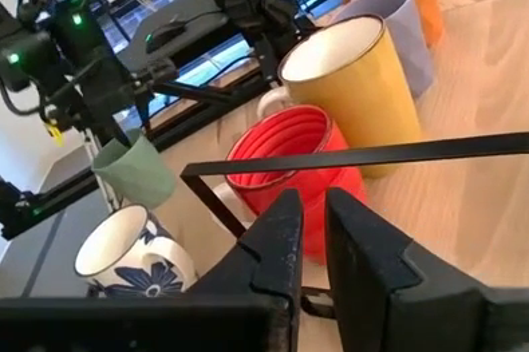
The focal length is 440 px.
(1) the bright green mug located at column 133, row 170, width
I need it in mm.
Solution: about 77 millimetres
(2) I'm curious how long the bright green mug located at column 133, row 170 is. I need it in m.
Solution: about 0.118 metres
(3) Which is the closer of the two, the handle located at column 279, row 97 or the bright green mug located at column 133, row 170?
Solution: the handle
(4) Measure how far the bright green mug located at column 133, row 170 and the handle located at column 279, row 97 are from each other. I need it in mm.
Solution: about 314 millimetres
